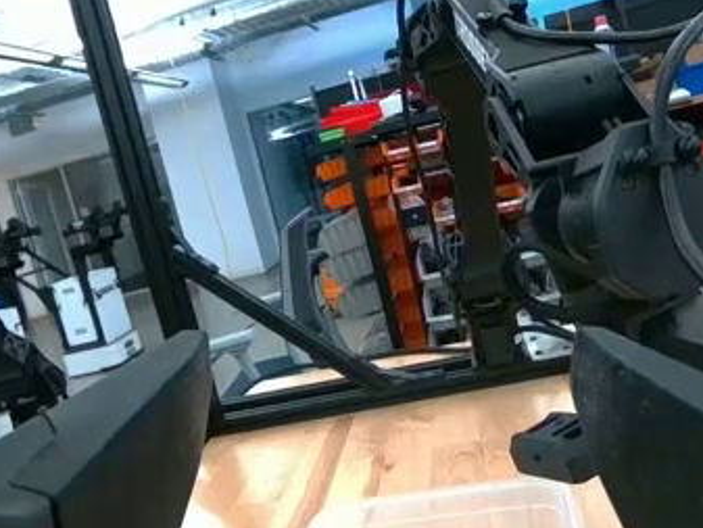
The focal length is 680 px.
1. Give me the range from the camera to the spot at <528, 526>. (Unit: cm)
44.7 centimeters
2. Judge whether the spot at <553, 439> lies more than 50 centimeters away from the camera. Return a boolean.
false
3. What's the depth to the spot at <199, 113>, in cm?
475.8 centimeters
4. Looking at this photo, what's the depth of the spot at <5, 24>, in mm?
3912 millimeters
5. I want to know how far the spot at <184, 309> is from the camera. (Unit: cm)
77.0 centimeters
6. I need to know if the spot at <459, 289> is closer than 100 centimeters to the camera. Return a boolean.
true
